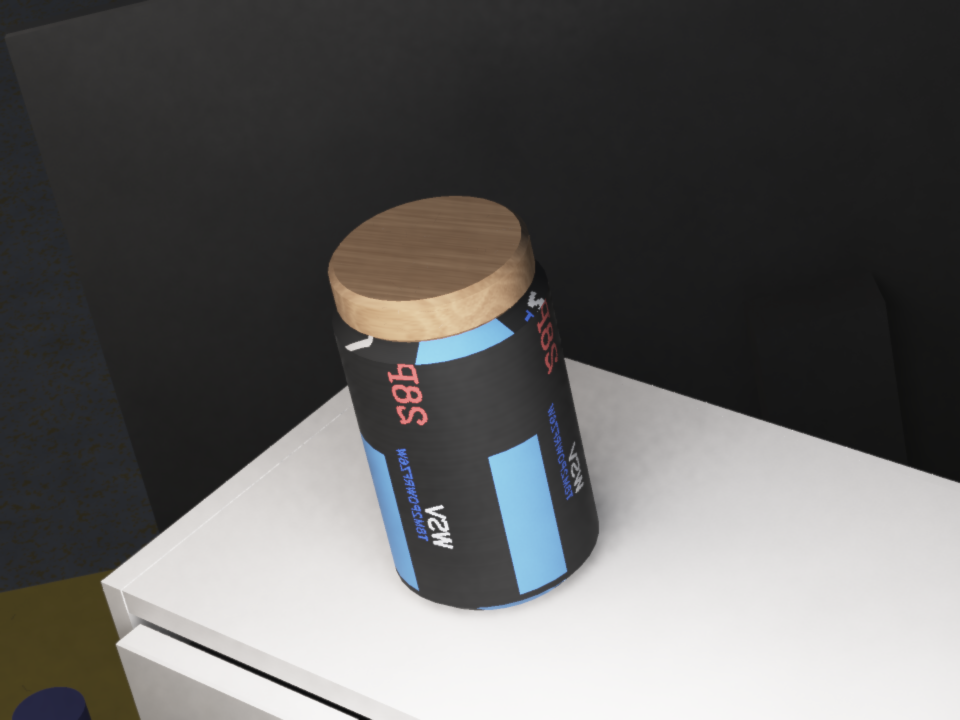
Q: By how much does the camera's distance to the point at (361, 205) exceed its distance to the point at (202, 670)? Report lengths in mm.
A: 220 mm
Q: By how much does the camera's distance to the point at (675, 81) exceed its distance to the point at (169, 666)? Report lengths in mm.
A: 204 mm
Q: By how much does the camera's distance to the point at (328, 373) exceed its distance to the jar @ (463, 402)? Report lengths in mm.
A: 334 mm
